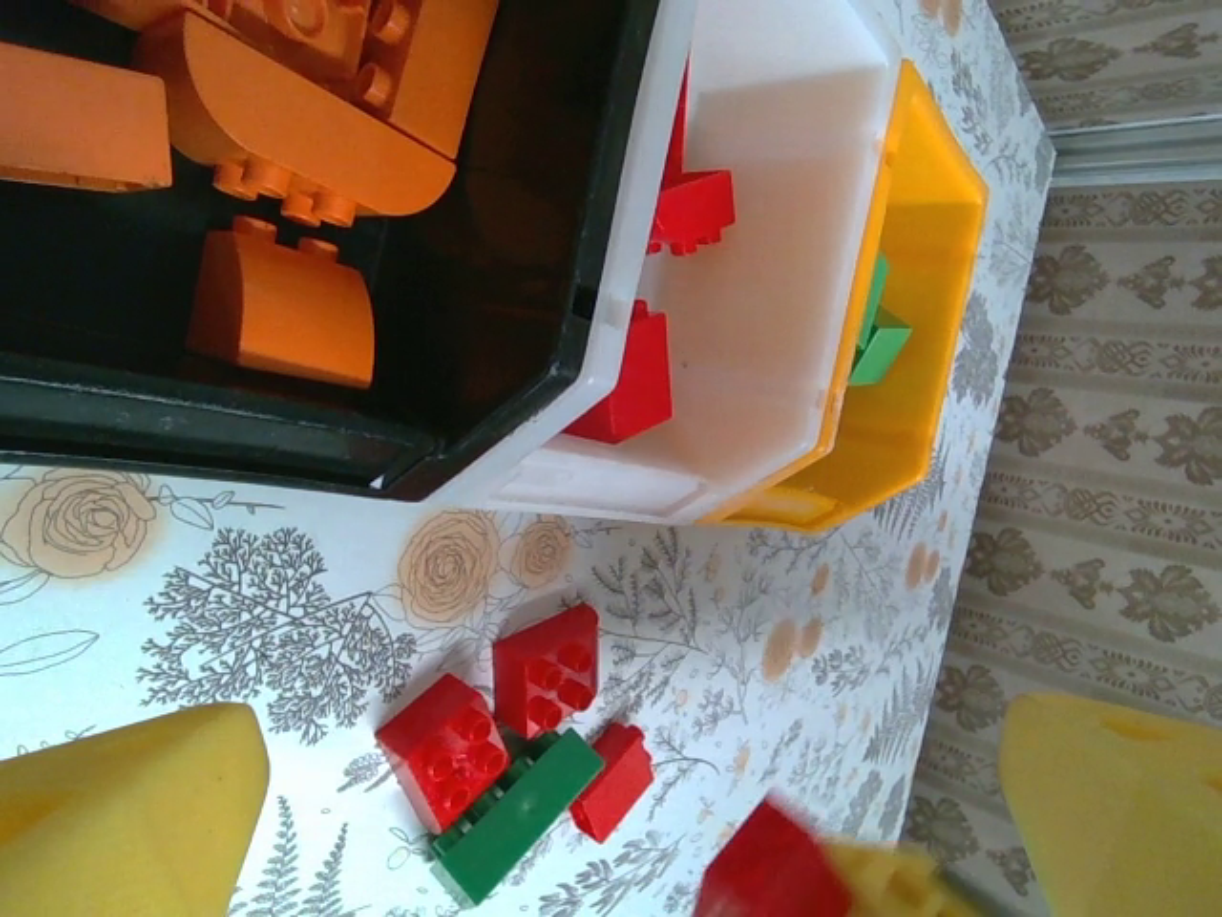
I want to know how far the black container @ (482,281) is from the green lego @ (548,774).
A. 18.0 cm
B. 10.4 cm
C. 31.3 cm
A. 18.0 cm
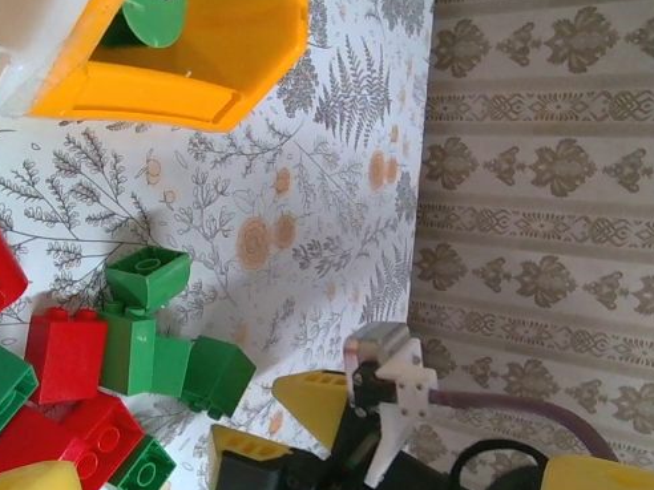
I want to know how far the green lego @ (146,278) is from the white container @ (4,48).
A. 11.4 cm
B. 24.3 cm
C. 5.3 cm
A. 11.4 cm
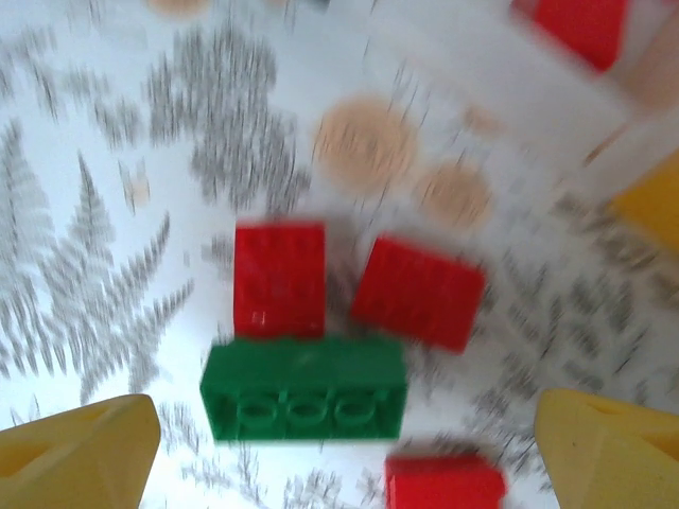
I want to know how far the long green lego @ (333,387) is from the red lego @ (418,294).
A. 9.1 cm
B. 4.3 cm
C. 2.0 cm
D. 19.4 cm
B. 4.3 cm
